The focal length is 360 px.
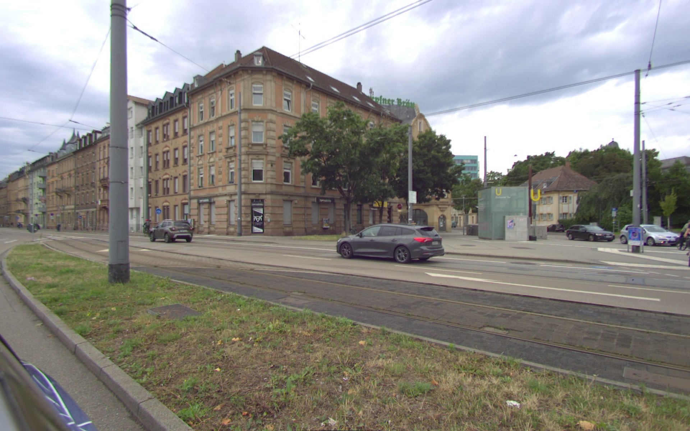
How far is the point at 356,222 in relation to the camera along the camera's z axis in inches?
1724

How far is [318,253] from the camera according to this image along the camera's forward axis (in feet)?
58.5

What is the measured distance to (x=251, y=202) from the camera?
33.5 m

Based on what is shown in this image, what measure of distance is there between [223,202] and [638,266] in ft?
105

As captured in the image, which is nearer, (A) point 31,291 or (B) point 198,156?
(A) point 31,291

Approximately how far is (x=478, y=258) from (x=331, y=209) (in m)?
25.9

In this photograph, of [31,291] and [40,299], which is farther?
[31,291]

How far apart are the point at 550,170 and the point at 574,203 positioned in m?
11.1

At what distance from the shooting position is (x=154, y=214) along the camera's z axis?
46.2 m

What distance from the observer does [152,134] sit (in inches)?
1846

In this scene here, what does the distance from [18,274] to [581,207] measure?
70.4m

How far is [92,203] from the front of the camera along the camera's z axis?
62162 mm

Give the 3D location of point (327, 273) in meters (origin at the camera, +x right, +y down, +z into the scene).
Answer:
(-0.35, 1.63, 10.22)

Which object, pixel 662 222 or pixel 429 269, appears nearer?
pixel 429 269

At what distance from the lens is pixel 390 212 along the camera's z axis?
163 ft

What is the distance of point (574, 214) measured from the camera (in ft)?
223

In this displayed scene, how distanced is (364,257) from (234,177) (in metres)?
23.4

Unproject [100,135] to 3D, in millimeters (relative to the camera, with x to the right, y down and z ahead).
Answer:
(-42135, -13579, 63191)

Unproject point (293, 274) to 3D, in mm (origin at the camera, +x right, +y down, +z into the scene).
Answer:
(-1319, 1667, 10208)

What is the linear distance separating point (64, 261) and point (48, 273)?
3276 millimetres

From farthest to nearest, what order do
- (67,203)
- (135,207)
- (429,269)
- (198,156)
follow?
(67,203) → (135,207) → (198,156) → (429,269)

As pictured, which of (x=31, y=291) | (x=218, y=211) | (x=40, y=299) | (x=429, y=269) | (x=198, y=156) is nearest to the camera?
(x=40, y=299)

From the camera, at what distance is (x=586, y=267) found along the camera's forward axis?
40.4 ft
